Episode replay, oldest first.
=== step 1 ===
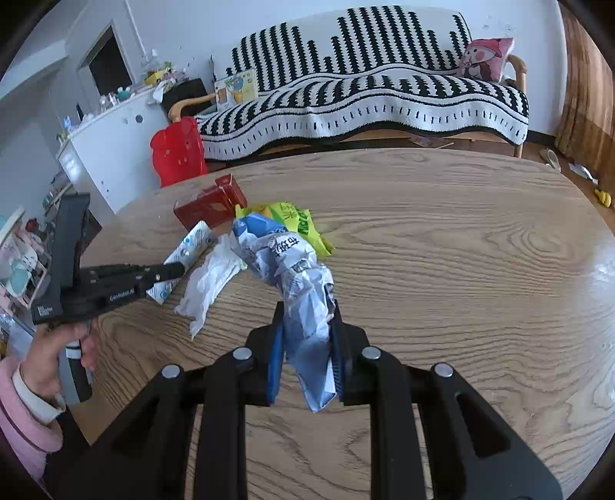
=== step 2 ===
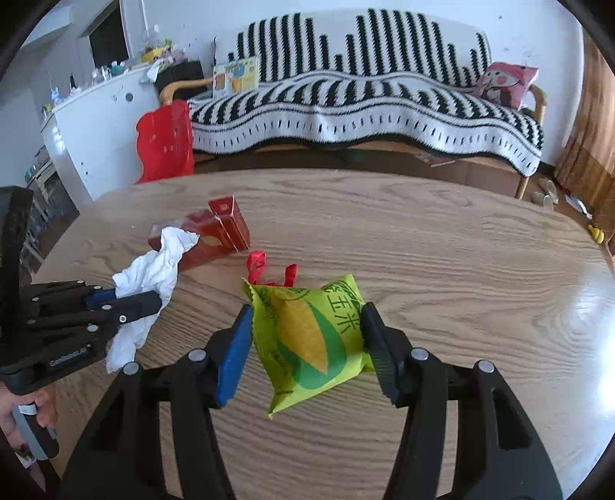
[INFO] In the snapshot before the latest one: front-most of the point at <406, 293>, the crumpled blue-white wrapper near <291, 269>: The crumpled blue-white wrapper near <291, 269>
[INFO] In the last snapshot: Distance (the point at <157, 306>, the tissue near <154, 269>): 1 inch
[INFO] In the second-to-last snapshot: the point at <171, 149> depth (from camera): 36 inches
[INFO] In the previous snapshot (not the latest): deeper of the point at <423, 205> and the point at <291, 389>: The point at <423, 205>
